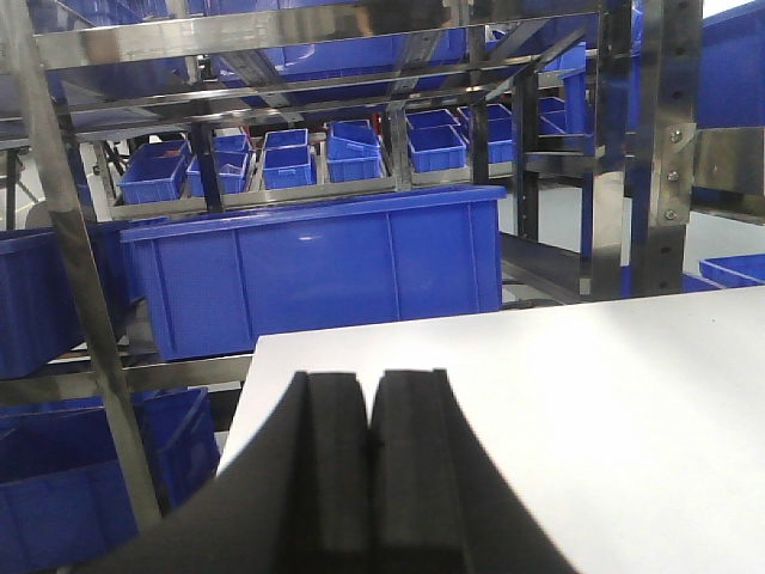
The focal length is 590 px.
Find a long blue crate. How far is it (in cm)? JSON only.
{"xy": [386, 257], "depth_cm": 72.8}
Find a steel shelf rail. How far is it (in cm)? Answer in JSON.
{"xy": [599, 160], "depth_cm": 70.7}
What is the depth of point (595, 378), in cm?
52.8
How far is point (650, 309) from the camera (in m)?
0.644
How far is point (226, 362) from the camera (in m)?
0.748
